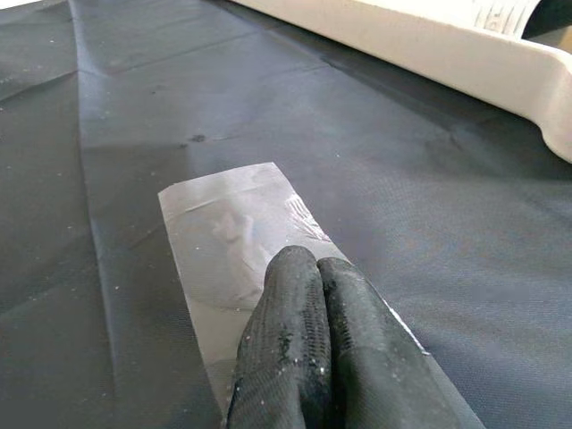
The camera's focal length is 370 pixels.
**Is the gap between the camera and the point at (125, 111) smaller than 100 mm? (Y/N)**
N

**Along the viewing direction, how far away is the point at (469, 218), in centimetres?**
The camera is 16.7 cm from the point at (469, 218).

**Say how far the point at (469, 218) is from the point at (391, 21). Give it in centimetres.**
I get 15.5 cm.

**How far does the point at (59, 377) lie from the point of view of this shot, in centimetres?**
Depth: 13.2 cm.

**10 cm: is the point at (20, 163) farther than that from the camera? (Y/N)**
Y

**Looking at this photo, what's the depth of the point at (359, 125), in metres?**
Somewhere near 0.229 m.

